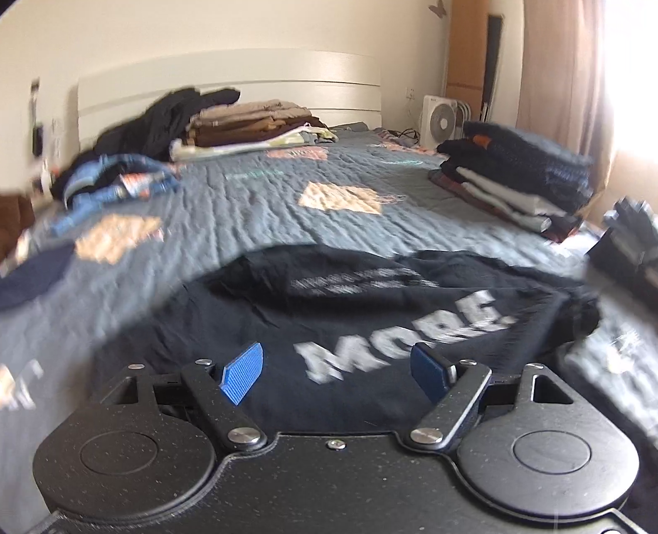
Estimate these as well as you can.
> In the actual world, the spot at pixel (116,260) is how far from the spot at pixel (450,298)?
[A] 0.543 m
[B] 0.291 m
[A] 0.543 m
> From this vantage point, how far off is the spot at pixel (148,123)?
[A] 1.353 m
[B] 0.945 m
[C] 1.938 m
[D] 2.777 m
[B] 0.945 m
> which is deeper the spot at pixel (116,260) or the spot at pixel (314,54)
[A] the spot at pixel (116,260)
[B] the spot at pixel (314,54)
[B] the spot at pixel (314,54)
> Figure out the depth difference between the spot at pixel (471,123) and the closer spot at pixel (450,298)
[A] 0.437 m
[B] 0.753 m
[A] 0.437 m
> I want the one farther from the camera, the spot at pixel (444,41) or the spot at pixel (539,61).
[A] the spot at pixel (539,61)
[B] the spot at pixel (444,41)
[B] the spot at pixel (444,41)
> If you measured straight from the spot at pixel (539,61) to the spot at pixel (314,54) with a ruler, what would you get?
[A] 1.285 m
[B] 1.889 m
[C] 0.595 m
[D] 0.874 m
[A] 1.285 m
> The spot at pixel (471,123) and the spot at pixel (148,123): distance?
[A] 0.585 m
[B] 1.125 m
[C] 2.164 m
[B] 1.125 m
